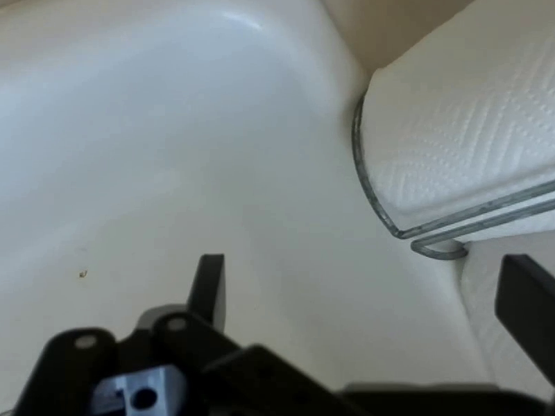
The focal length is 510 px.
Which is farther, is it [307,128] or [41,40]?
[307,128]

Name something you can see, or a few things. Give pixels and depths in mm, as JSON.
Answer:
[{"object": "roll", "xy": [542, 92], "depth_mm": 215}]

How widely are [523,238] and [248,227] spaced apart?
22.8cm

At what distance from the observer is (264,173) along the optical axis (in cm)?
39.3

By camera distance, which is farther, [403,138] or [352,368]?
[352,368]

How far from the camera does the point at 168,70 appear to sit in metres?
0.305

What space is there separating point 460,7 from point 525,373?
10.51 inches

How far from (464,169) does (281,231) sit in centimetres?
19.9

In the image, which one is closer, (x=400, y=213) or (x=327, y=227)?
(x=400, y=213)

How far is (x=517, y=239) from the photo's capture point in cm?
29.2

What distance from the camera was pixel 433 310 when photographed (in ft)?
1.087

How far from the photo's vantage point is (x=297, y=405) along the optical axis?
3.27 inches

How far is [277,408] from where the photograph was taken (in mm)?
82

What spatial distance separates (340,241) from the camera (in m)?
0.369

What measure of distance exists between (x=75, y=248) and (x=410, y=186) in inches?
10.78

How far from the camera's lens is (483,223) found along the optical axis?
26.5 cm

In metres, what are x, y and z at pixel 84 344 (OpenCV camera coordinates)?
(-0.040, 0.028, 0.104)

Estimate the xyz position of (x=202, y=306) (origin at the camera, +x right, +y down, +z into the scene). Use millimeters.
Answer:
(-18, 24, 125)
